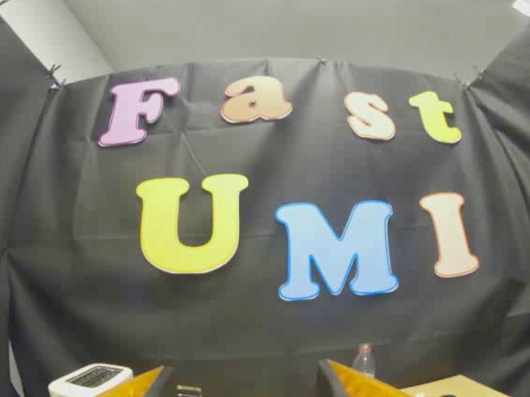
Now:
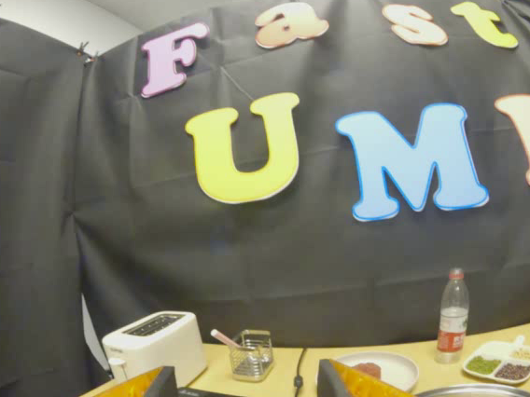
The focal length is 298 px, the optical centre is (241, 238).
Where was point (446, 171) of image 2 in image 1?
[364, 262]
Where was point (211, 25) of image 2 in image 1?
[183, 83]
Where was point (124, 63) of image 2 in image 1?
[89, 102]
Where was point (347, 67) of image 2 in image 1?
[298, 155]
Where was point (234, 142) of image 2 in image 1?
[181, 214]
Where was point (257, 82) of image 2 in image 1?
[212, 156]
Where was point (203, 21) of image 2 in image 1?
[177, 77]
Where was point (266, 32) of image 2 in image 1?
[233, 104]
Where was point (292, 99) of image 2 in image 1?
[242, 181]
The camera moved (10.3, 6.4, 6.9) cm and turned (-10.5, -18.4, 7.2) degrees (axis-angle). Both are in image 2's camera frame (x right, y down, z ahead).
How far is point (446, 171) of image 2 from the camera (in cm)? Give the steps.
Match in image 1: (364, 262)
Lens distortion: too large to triangulate
Estimated depth ≈ 61.9 cm
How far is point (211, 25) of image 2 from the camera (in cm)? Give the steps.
Match in image 1: (183, 83)
Lens distortion: too large to triangulate
Estimated depth ≈ 84.2 cm
